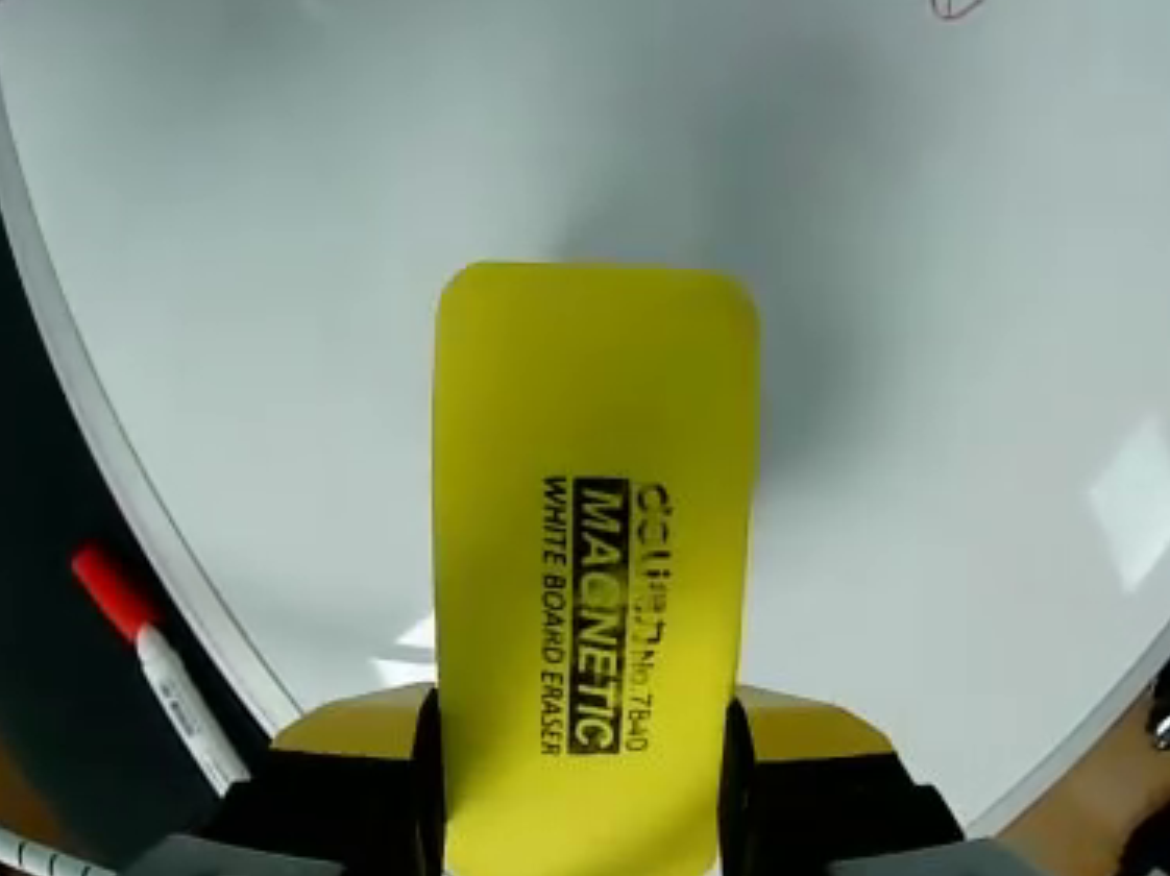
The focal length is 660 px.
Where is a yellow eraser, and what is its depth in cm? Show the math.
Position in the image: (599, 386)
Edge pixels: (436, 578), (742, 578)
Size in the image = 742 - 436 = 306 px
Actual size ≈ 4.3 cm
Distance from the camera = focal length · actual size / size in the image = 660 · 4.3 / 306 = 9.3 cm
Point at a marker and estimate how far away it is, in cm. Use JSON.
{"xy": [117, 599], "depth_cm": 18.1}
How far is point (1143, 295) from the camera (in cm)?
18.2
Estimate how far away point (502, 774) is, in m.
0.086
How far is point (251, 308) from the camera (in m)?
0.185
